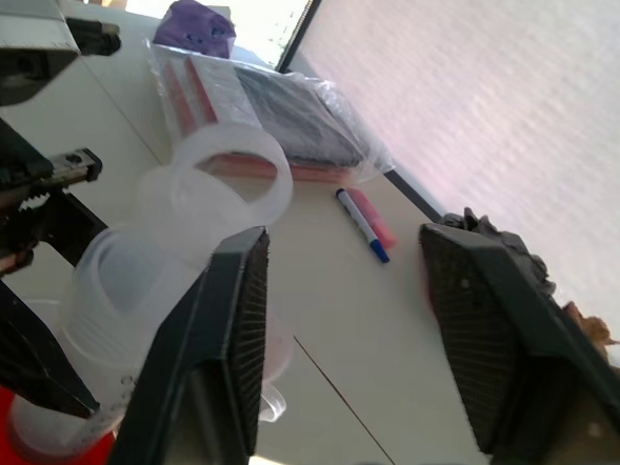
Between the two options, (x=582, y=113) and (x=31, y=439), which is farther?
(x=582, y=113)

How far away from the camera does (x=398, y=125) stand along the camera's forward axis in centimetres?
84.7

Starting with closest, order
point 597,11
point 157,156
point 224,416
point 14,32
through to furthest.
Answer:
point 224,416 < point 14,32 < point 157,156 < point 597,11

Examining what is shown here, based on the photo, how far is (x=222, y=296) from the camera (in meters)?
0.069

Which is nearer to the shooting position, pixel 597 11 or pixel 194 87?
pixel 194 87

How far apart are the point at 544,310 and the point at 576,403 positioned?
0.047ft

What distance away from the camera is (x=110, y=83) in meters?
0.487

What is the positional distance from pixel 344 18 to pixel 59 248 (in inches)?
33.59

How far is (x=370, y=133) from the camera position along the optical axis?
61.9cm

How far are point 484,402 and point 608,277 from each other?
0.764 meters

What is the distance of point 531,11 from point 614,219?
1.157ft

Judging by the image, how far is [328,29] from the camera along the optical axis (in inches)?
35.22

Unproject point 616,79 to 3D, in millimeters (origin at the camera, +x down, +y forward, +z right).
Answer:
(-223, 600, 445)

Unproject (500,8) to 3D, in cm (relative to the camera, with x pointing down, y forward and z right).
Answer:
(-37.3, 68.0, 31.7)

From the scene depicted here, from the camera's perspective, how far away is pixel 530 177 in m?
0.709

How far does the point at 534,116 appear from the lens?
0.683 m

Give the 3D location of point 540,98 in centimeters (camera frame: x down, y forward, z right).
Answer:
(-21.9, 67.1, 37.5)

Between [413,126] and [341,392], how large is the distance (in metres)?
0.617

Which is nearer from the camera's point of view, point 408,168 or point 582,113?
point 582,113

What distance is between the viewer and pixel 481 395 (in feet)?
0.240

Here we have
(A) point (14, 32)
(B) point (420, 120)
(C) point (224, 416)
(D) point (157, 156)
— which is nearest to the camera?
(C) point (224, 416)

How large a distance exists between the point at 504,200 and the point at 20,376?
0.771m

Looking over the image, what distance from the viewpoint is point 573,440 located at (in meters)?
0.065
